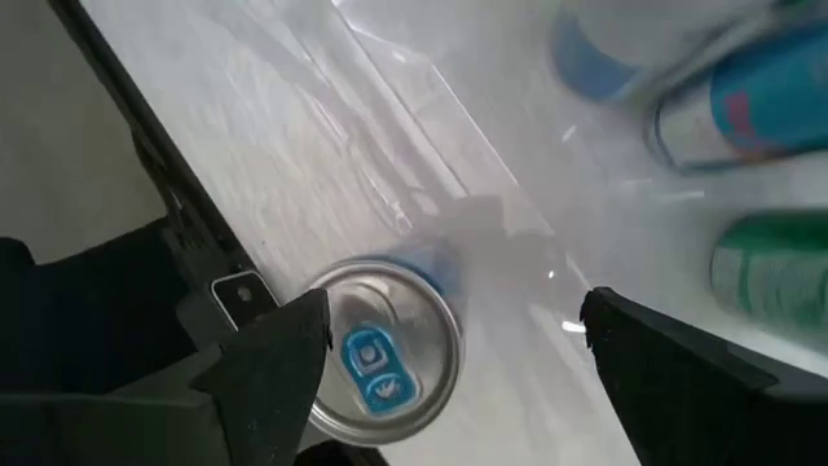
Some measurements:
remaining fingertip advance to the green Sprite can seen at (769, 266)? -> Close to 6.2 cm.
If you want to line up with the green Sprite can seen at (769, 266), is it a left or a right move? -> Hmm, right.
